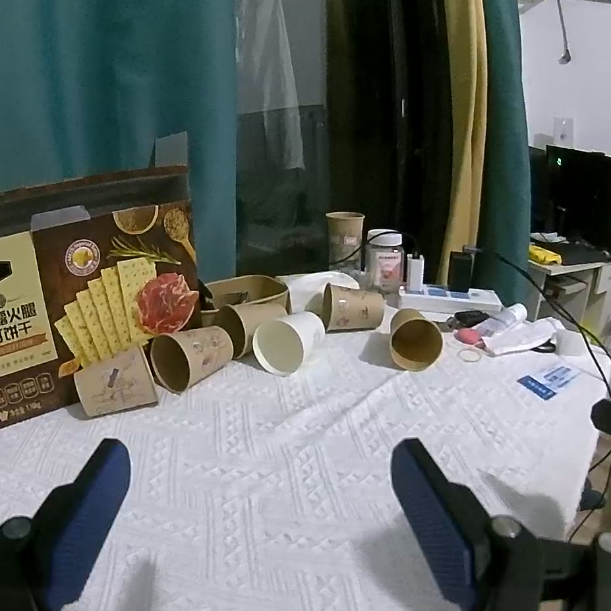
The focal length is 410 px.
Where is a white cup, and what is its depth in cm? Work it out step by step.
Pixel: (287, 341)
Endpoints: (282, 317), (297, 370)
Size in pixels = √((297 - 282)² + (370 - 317)²) = 55 px
Actual size ≈ 6.9 cm
Depth = focal length · actual size / size in pixels = 410 · 6.9 / 55 = 51.4 cm
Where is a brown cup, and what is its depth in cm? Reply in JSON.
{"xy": [415, 339], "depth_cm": 51.7}
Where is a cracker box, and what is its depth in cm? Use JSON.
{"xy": [59, 298], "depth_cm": 41.0}
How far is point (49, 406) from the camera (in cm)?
43.8
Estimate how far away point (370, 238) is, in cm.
72.4
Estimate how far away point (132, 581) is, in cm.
24.6
